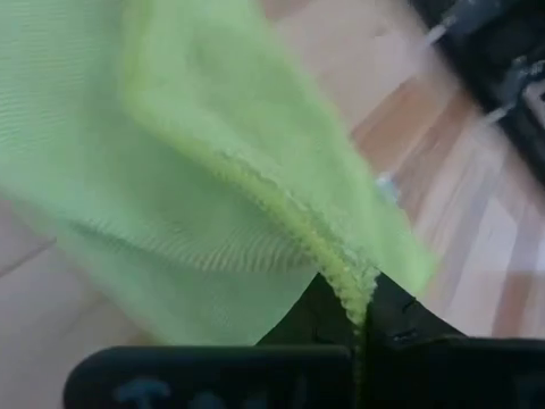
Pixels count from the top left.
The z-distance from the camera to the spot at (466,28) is 37.2 centimeters.
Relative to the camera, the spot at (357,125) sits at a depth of 25.6 centimeters.
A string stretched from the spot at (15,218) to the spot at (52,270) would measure 2.2 centimeters.
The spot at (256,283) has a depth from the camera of 16.7 centimeters.
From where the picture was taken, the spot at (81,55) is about 16.8 centimeters away.
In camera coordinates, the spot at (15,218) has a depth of 13.7 centimeters.
